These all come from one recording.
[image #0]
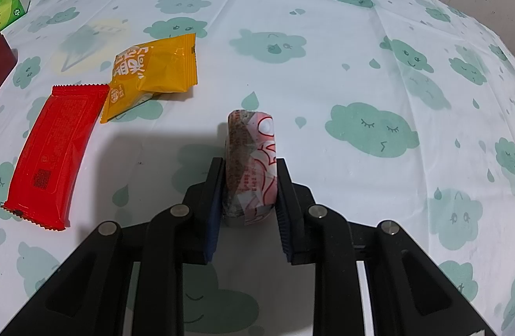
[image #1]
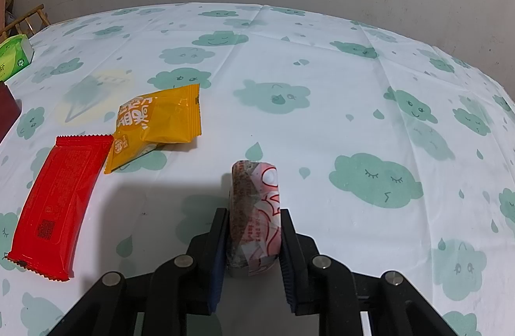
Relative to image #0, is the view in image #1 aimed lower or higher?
higher
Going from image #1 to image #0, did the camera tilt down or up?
down
